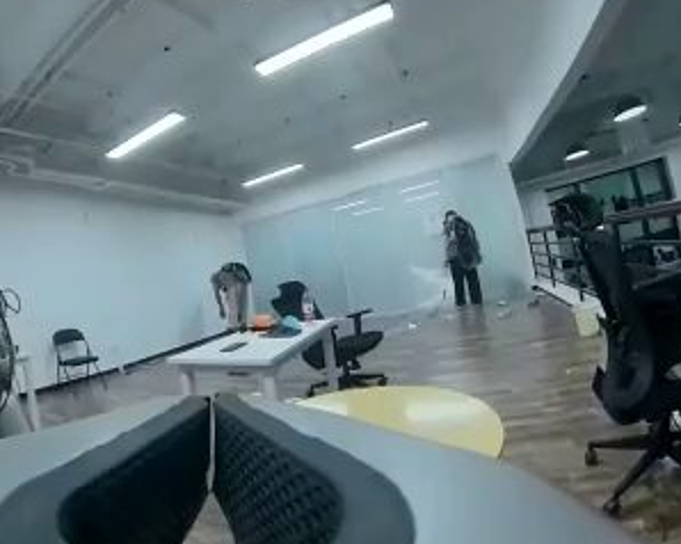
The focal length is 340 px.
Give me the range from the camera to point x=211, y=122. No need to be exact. approximately 497 cm
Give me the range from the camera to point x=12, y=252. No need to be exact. approximately 300 cm
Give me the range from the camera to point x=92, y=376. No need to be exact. approximately 393 cm
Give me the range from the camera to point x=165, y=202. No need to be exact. approximately 570 cm
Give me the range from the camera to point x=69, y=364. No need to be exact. approximately 332 cm
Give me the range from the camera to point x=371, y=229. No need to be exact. approximately 653 cm
